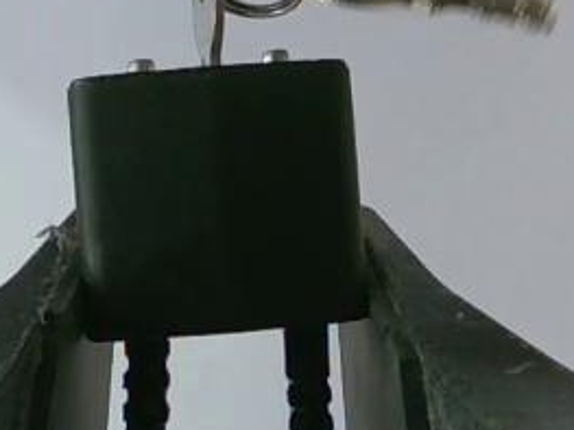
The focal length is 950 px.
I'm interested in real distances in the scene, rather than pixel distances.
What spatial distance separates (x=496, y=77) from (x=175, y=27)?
10.84 inches

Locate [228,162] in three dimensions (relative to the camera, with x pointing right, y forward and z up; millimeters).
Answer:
(-7, 106, 6)

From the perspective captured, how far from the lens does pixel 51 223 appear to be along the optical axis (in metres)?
0.79

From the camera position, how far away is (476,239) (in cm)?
73.9

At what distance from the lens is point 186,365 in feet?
2.44

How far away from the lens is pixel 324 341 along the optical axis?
4.47 inches

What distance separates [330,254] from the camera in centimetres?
10.8

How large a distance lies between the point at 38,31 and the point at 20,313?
77.6 centimetres

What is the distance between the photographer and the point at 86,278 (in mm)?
111

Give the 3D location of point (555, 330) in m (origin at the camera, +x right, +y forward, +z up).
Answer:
(0.190, 0.697, -0.080)

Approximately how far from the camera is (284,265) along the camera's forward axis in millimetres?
107

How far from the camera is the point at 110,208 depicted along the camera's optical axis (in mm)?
105

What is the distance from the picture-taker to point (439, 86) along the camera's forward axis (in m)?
0.77

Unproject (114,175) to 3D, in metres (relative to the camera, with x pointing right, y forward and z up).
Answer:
(-0.020, 0.105, 0.005)
